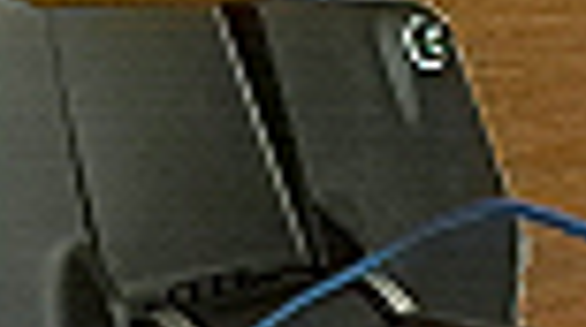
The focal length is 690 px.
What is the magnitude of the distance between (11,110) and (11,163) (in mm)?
39

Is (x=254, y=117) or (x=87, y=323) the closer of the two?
(x=87, y=323)

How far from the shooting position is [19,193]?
0.448 meters

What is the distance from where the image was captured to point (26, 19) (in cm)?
48.2

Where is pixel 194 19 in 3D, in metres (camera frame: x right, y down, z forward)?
(-0.091, -0.133, 0.622)

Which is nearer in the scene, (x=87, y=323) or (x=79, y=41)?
(x=87, y=323)

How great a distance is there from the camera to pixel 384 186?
2.045 feet

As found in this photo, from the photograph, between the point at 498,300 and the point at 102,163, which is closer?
the point at 102,163

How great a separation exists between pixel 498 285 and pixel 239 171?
0.267 meters

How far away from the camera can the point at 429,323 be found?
16.23 inches

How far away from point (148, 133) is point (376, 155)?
20.5 cm

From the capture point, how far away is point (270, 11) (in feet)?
1.998

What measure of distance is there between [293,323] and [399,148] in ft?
0.843

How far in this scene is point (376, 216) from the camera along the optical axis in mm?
609

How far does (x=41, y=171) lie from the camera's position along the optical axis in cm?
45.9

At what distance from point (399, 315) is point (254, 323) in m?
0.093

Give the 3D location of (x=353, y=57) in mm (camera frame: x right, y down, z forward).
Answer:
(54, -99, 647)

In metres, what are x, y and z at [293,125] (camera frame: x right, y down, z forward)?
(-0.001, -0.032, 0.586)

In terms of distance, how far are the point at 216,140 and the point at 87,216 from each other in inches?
5.31

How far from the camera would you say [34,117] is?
18.35 inches

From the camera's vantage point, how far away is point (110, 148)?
0.527 m
